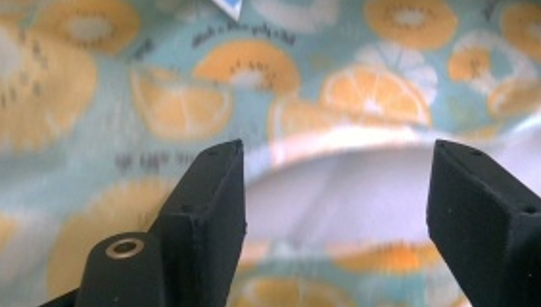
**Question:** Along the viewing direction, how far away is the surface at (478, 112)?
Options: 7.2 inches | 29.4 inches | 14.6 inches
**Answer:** 7.2 inches

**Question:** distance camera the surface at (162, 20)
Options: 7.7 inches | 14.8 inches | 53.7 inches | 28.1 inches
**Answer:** 7.7 inches

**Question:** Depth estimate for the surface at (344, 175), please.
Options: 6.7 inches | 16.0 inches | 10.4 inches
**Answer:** 6.7 inches

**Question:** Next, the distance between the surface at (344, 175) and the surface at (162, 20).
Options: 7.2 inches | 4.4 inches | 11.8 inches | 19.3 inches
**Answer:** 4.4 inches

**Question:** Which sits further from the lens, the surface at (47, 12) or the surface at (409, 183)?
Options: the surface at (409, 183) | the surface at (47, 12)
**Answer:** the surface at (47, 12)

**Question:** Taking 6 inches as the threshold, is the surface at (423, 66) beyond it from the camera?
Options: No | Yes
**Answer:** Yes

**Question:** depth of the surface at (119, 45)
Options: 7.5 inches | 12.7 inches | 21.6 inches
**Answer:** 7.5 inches

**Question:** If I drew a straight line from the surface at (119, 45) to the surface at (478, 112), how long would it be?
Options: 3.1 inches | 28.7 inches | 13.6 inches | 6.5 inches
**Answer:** 6.5 inches

